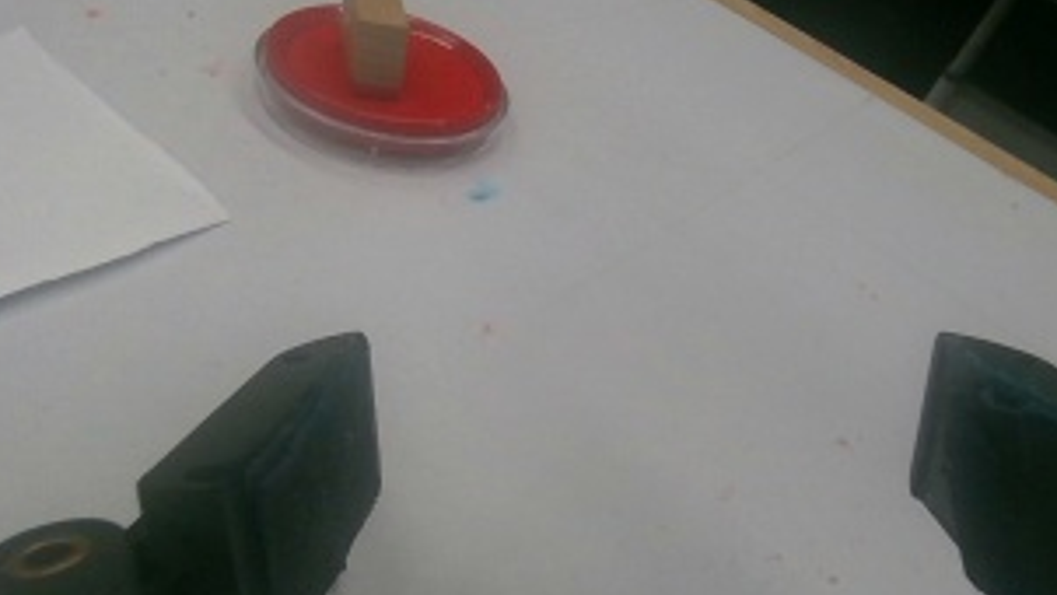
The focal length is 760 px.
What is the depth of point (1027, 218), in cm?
36.0
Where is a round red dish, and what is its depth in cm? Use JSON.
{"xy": [442, 99], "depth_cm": 24.3}
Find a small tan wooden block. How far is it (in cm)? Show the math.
Position in the image: (372, 29)
Endpoints: (348, 33), (407, 33)
Apparent size = 407 - 348 = 59 px
Actual size: about 1.7 cm
Distance = focal length * actual size / apparent size = 760 * 1.7 / 59 = 21.9 cm
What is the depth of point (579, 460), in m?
0.179
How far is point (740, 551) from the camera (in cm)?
17.5
